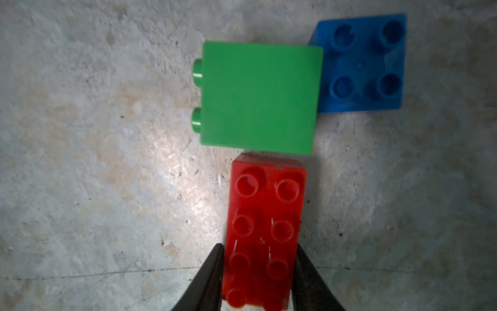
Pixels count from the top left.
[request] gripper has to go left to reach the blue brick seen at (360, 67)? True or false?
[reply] false
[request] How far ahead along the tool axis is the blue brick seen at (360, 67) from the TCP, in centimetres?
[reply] 0.9 centimetres
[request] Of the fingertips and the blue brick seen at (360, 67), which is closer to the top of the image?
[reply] the blue brick seen at (360, 67)
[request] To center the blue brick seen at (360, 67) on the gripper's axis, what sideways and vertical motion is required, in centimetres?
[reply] 3.9 centimetres right and 8.5 centimetres up
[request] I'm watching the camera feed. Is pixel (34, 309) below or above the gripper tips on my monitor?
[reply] below
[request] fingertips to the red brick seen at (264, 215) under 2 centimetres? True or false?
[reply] false
